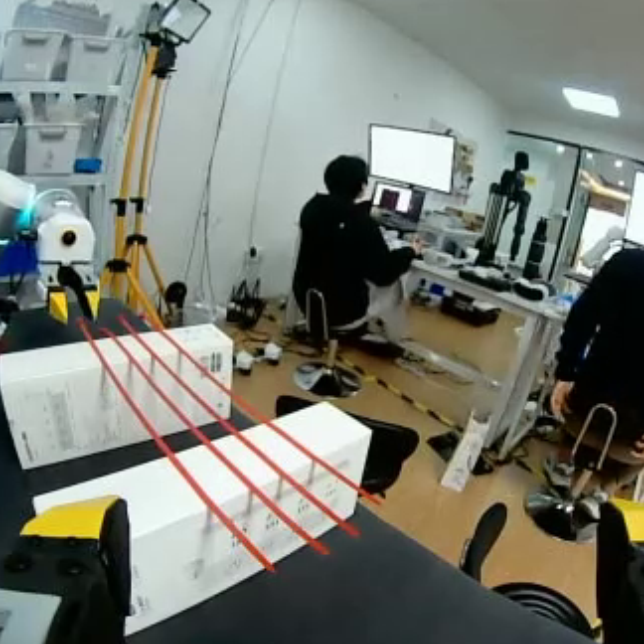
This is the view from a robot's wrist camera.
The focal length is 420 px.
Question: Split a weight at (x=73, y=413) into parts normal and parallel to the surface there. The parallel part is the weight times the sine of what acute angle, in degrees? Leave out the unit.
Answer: 89

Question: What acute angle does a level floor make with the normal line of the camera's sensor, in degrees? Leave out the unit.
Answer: 21

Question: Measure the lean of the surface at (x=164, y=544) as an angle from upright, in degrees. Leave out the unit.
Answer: 2

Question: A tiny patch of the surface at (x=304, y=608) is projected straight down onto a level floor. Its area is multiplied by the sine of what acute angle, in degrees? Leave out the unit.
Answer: 90

